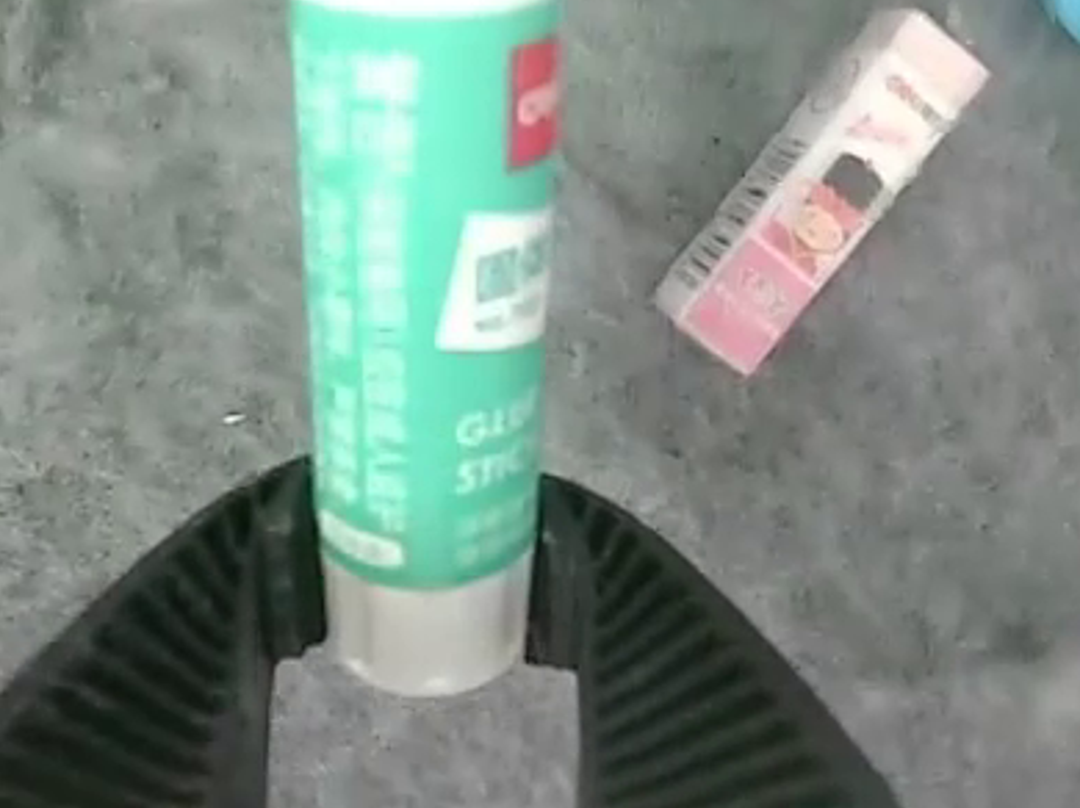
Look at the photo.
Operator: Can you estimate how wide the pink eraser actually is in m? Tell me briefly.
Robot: Probably around 0.02 m.
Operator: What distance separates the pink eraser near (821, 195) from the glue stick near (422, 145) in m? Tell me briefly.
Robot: The distance is about 0.11 m.
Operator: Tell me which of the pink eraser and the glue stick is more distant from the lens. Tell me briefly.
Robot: The pink eraser is more distant.
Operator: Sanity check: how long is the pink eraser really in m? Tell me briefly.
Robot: Roughly 0.06 m at its longest.
